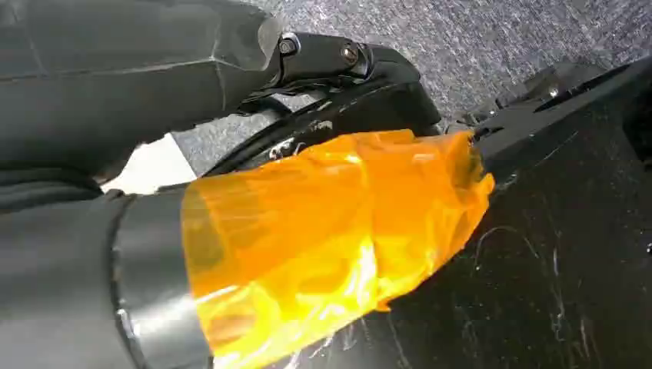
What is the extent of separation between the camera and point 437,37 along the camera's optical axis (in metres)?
0.155

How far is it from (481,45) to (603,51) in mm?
44

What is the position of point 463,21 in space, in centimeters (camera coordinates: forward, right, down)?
(14.7, 5.8, -7.6)

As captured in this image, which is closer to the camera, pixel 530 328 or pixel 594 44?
pixel 530 328

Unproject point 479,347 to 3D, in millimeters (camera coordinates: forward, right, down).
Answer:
(37, 16, 18)

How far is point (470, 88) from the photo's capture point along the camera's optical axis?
0.506 ft

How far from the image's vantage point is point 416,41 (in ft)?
0.526

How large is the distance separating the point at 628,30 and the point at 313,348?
6.21 inches

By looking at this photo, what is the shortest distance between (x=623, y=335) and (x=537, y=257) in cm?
1.6

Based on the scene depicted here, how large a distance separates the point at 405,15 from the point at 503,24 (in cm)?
4.5

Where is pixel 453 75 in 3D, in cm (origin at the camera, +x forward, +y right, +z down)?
(15.7, 5.6, -5.5)

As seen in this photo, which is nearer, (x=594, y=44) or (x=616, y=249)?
(x=616, y=249)

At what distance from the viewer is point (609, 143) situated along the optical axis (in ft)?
0.153

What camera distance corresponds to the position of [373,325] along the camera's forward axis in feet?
0.114

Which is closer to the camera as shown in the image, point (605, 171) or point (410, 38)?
point (605, 171)

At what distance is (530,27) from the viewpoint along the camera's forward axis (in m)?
0.135

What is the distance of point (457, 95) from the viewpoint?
0.520 ft

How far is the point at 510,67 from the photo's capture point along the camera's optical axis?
0.469 ft

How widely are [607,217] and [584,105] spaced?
0.016 meters

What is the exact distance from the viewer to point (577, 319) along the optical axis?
0.133ft
